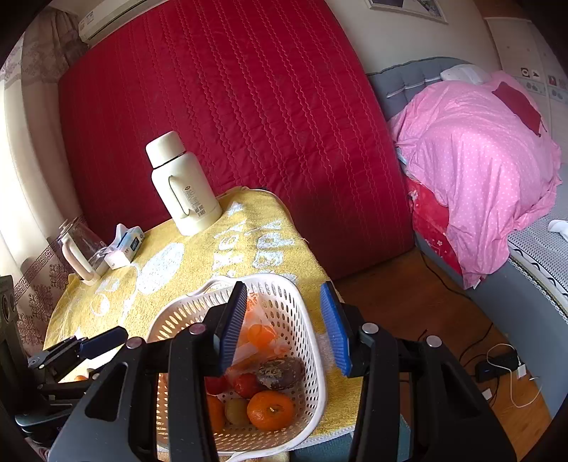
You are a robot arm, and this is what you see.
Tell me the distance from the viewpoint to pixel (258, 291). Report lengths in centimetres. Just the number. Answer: 21.5
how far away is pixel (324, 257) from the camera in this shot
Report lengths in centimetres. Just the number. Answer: 110.6
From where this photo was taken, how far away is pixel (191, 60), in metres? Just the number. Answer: 0.764
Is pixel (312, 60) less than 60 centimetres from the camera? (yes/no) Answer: no
